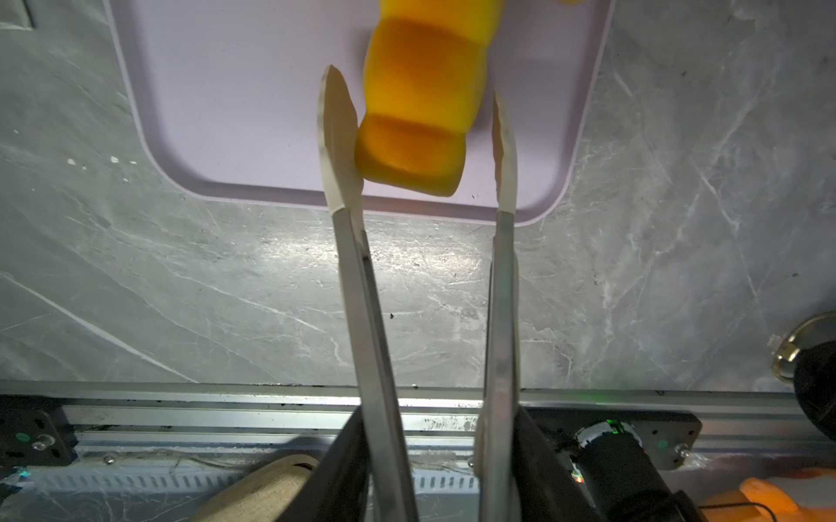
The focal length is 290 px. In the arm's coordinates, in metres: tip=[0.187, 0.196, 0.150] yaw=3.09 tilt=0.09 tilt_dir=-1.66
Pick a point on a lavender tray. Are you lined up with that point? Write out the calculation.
Lavender tray: at (226, 90)
Where the gripper would land: (433, 249)
Offset right in the image: about -0.127 m
Offset up in the image: about 0.101 m
Image right, in the arm's axes = (cos(yaw), sin(yaw)) = (cos(3.09), sin(3.09)) = (-0.999, 0.052)
Image up, in the arm's axes = (-sin(yaw), cos(yaw)) = (-0.052, -0.999)
Move = offset right * image right + offset up * image up = -0.127 * (-0.999, 0.052) + 0.101 * (-0.052, -0.999) = (0.122, -0.108) m
New position = tip + move = (0.187, 0.196) + (0.122, -0.108) = (0.309, 0.088) m
Distance to move = sqrt(0.122^2 + (-0.108)^2) = 0.163 m
Lined up (within 0.02 m)? 0.163 >= 0.02, so no
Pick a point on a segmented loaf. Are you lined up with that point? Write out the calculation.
Segmented loaf: at (421, 113)
Where the gripper would land: (433, 249)
Offset right in the image: about -0.005 m
Offset up in the image: about 0.087 m
Image right, in the arm's axes = (cos(yaw), sin(yaw)) = (cos(3.09), sin(3.09)) = (-0.999, 0.052)
Image up, in the arm's axes = (-sin(yaw), cos(yaw)) = (-0.052, -0.999)
Move = offset right * image right + offset up * image up = -0.005 * (-0.999, 0.052) + 0.087 * (-0.052, -0.999) = (0.000, -0.087) m
New position = tip + move = (0.187, 0.196) + (0.000, -0.087) = (0.187, 0.109) m
Distance to move = sqrt(0.000^2 + (-0.087)^2) = 0.087 m
Lined up (within 0.02 m)? 0.087 >= 0.02, so no
